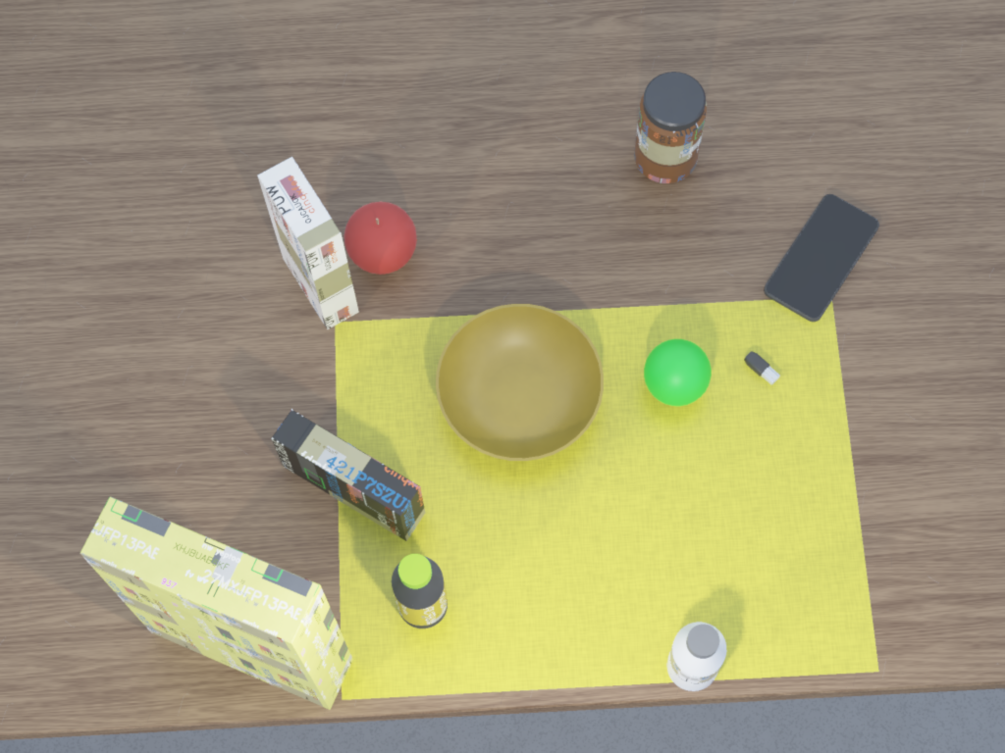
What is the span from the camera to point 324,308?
1.839m

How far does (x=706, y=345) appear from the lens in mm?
1878

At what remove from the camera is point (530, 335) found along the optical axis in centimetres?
186.8

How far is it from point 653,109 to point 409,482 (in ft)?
1.510

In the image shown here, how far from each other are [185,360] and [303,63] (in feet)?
1.229

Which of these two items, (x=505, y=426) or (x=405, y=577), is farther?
(x=505, y=426)

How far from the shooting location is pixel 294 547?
180.7cm

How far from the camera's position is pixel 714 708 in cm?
259.8

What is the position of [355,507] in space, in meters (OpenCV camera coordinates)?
(-0.148, 0.132, 1.804)

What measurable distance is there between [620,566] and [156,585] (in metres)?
0.513

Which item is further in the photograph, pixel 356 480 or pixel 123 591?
pixel 356 480

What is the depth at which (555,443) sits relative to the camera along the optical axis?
1.817 metres

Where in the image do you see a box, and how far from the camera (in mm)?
[221,602], 1476 mm

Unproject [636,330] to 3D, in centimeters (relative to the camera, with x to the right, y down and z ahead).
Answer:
(14.1, -4.8, 188.5)

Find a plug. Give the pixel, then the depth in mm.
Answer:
[761, 367], 1855 mm

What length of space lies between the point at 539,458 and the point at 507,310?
166 millimetres

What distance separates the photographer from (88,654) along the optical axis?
1.771 metres

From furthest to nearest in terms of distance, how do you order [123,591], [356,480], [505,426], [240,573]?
[505,426], [356,480], [123,591], [240,573]

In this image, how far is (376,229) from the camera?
185.3 centimetres
